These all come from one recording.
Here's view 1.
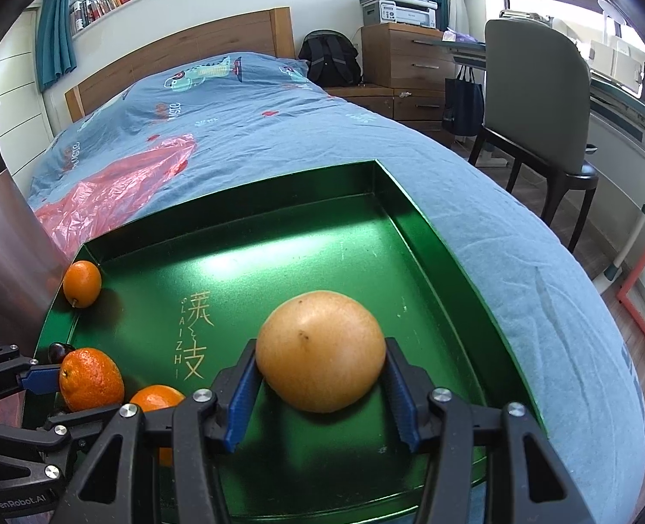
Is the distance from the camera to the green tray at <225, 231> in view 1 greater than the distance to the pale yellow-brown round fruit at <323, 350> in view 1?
yes
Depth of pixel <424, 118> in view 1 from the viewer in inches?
54.2 in
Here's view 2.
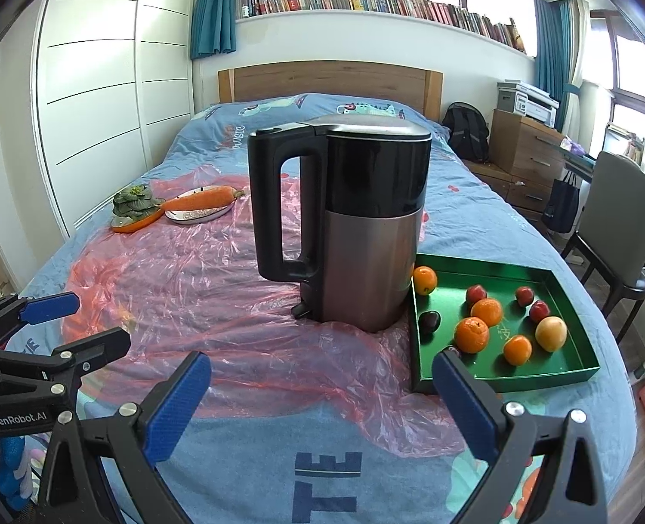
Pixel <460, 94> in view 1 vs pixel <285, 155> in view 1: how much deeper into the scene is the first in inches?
29.6 in
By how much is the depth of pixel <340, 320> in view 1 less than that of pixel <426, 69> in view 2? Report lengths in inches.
49.0 in
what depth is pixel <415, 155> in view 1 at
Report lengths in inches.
11.0 in
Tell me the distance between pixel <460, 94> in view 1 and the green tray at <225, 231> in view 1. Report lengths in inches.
57.6 in
